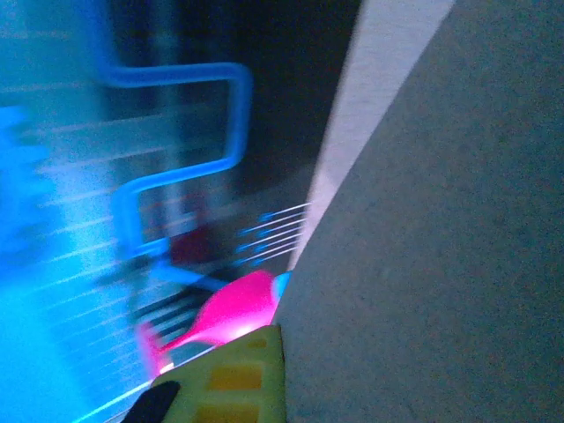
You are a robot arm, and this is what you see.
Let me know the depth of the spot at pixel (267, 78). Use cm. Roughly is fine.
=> 38
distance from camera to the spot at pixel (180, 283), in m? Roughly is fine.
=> 0.52
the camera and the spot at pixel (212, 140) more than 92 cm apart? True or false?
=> false
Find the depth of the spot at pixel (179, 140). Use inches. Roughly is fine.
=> 14
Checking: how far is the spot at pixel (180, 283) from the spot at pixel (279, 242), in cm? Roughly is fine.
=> 19
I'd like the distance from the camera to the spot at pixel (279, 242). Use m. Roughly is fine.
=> 0.62
